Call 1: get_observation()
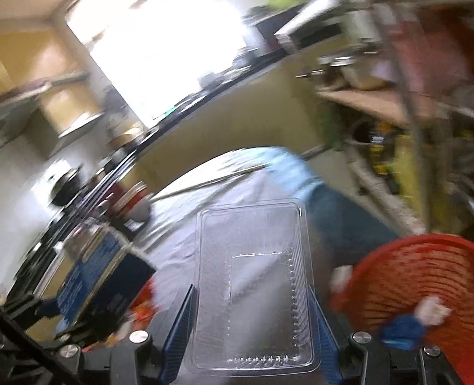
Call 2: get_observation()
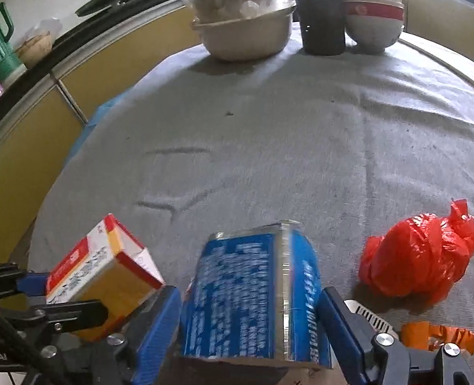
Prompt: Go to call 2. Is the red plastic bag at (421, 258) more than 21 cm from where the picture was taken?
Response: no

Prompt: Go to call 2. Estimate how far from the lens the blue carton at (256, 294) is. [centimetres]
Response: 10.0 cm

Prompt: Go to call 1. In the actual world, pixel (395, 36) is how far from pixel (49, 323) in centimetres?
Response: 125.7 cm

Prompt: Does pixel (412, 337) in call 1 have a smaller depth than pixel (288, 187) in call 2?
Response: no

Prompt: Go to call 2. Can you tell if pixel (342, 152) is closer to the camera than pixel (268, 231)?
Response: no

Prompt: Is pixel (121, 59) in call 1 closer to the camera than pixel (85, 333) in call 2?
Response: no

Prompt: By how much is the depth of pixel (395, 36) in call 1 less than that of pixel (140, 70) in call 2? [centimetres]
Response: 21.2 cm

